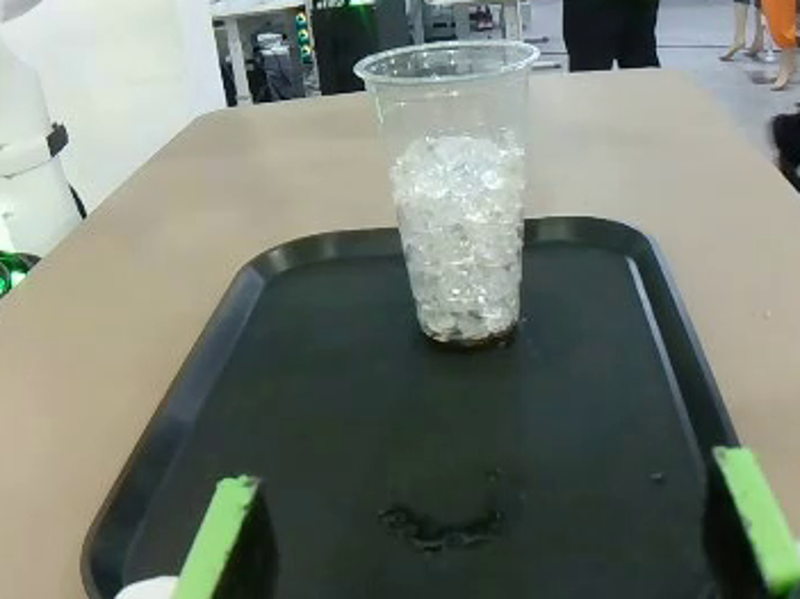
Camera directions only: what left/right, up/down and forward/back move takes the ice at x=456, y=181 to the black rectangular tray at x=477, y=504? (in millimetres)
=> right 4 millimetres, then down 127 millimetres, then back 69 millimetres
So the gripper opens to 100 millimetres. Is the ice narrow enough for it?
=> yes
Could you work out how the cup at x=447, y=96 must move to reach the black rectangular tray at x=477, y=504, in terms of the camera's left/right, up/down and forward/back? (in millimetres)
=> right 9 millimetres, then down 162 millimetres, then back 50 millimetres
